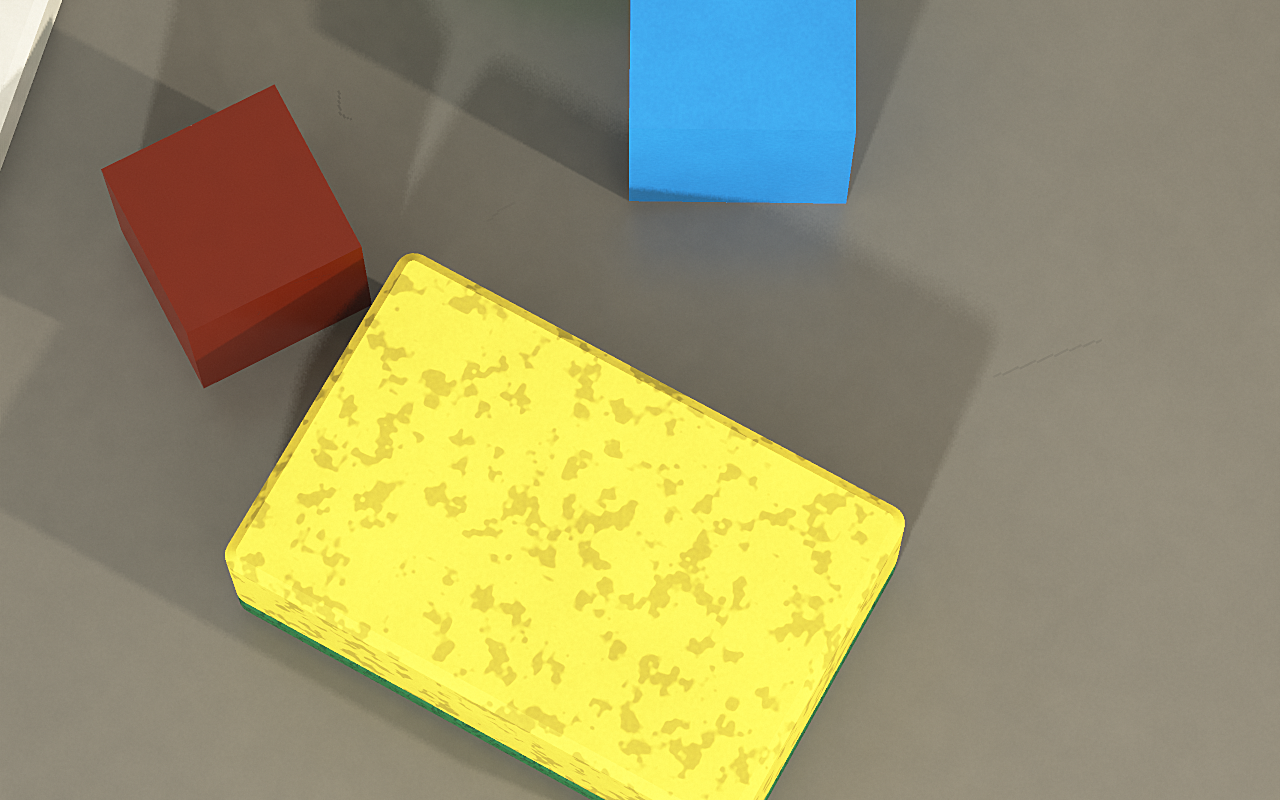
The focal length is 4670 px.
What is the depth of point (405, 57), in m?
0.855
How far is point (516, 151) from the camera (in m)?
0.850
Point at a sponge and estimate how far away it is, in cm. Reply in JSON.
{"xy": [561, 550], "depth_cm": 79.5}
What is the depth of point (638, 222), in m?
0.846
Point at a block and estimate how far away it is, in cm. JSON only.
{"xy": [239, 235], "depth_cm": 80.9}
